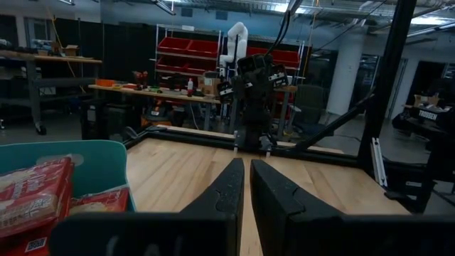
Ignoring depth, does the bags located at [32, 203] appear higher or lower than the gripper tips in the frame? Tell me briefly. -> In the frame, the bags located at [32, 203] appears lower than the gripper tips.
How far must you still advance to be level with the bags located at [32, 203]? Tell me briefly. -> Around 84 mm to go.
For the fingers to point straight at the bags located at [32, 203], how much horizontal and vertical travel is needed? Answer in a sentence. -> Correction is 199 mm to the left and 84 mm down.
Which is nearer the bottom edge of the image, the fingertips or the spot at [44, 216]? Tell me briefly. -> The spot at [44, 216] is nearer the bottom of the image than the fingertips.
